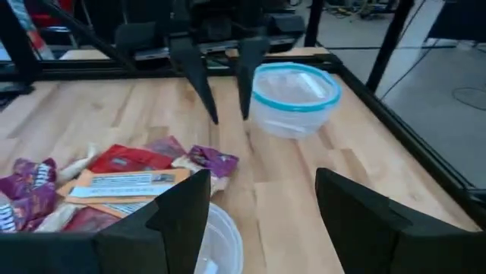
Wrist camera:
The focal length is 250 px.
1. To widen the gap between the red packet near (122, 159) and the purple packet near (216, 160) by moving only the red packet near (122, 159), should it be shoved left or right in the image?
Left.
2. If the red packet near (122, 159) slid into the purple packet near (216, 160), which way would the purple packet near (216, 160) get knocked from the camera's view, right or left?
Right.
